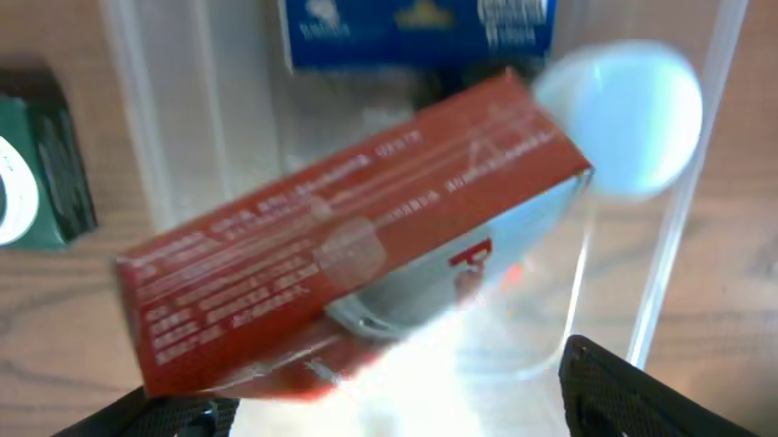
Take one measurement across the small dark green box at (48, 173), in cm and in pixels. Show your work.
Physical span ≈ 7.7 cm
Opposite edges: (48, 68), (48, 249)
Span in pixels = 249 − 68 = 181 px
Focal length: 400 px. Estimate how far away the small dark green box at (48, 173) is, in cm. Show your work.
Distance from the camera = focal length × physical span ÷ span in pixels = 400 × 7.7 ÷ 181 = 17.0 cm
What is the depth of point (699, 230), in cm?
21.7
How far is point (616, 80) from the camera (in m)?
0.132
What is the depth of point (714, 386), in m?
0.260
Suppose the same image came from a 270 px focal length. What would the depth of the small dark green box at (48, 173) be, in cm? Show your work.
Distance from the camera = focal length × physical span ÷ span in pixels = 270 × 7.7 ÷ 181 = 11.5 cm
